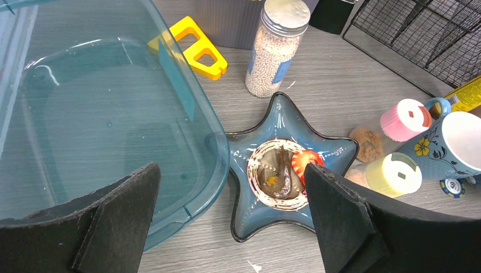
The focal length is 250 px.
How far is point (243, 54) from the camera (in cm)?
44.2
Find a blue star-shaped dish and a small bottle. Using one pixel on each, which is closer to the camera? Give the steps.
Blue star-shaped dish: pixel (262, 210), depth ≈ 32.6 cm
Small bottle: pixel (285, 13), depth ≈ 28.2 cm
Comparison: 28.2 < 32.6
Answer: small bottle
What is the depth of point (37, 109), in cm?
35.1
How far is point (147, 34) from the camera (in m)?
0.377
